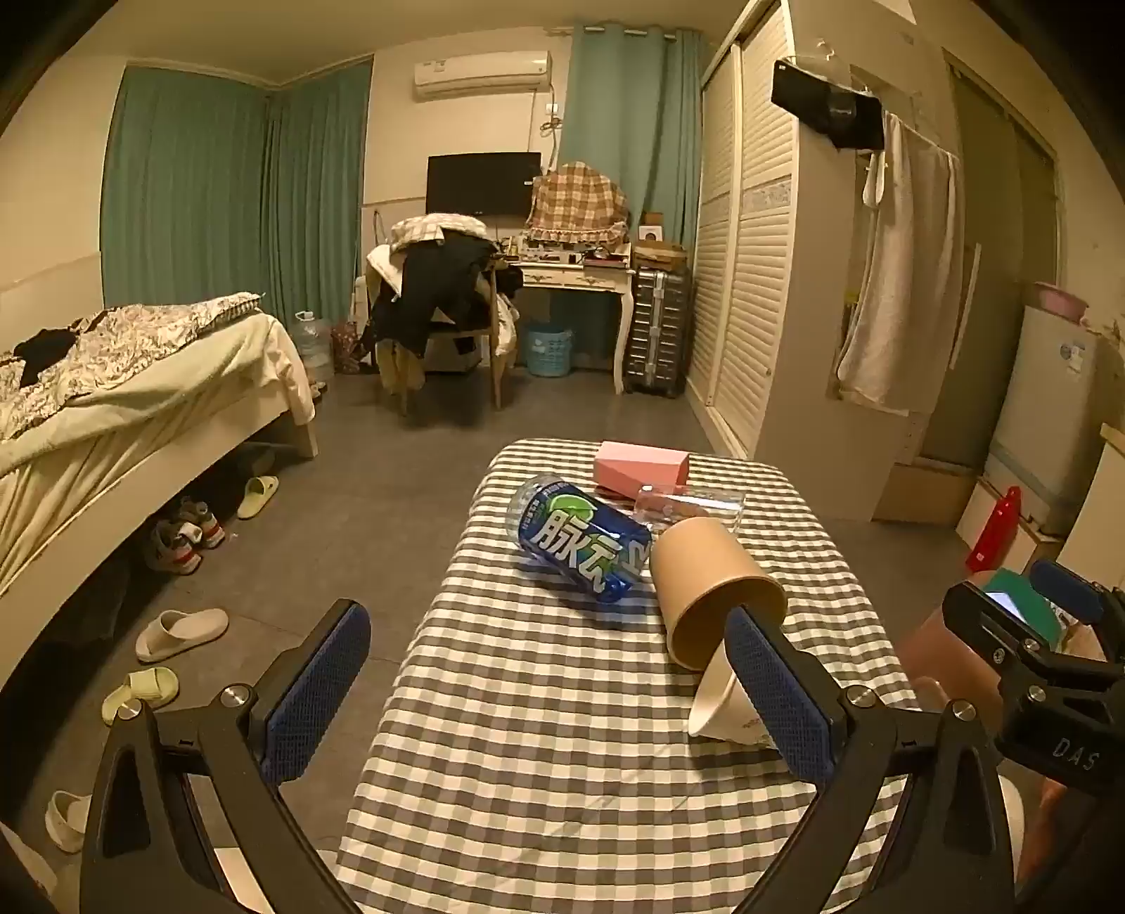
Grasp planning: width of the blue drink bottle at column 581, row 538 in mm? Approximately 65 mm.
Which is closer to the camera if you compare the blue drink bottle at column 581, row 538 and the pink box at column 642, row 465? The blue drink bottle.
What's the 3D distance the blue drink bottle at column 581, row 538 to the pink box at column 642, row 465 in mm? Approximately 153 mm.
